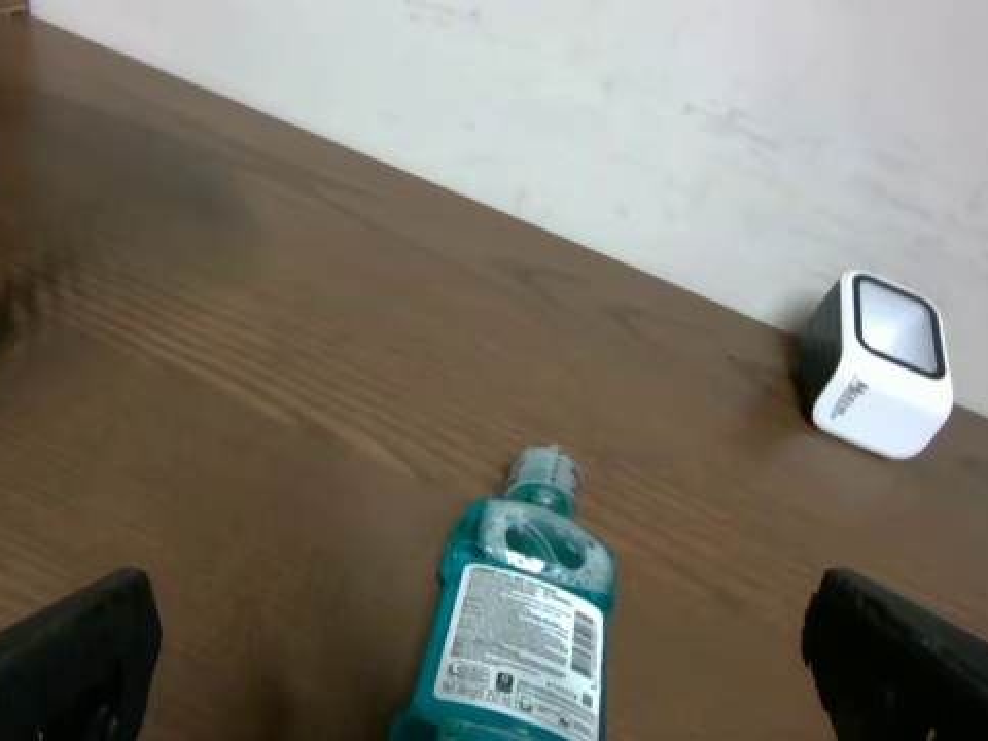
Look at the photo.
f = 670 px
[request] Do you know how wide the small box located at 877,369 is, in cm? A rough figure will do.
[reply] 13
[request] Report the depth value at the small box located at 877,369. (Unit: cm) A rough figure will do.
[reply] 46
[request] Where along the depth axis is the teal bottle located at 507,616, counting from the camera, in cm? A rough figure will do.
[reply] 24
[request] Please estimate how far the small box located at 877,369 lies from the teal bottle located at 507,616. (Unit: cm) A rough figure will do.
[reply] 36
